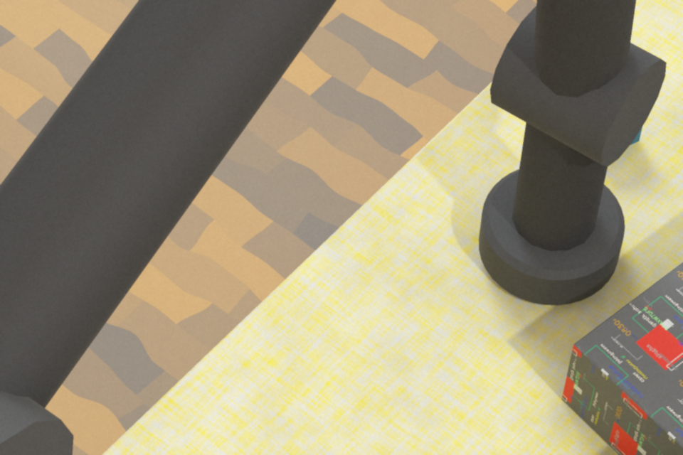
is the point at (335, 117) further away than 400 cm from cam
No
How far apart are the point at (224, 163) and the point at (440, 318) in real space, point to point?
126.8 cm
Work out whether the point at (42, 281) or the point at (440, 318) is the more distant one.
The point at (440, 318)
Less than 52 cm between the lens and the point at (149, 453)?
No
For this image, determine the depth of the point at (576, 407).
102.9 cm
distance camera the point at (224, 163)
231.4 cm
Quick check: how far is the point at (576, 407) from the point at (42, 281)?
56.1 cm
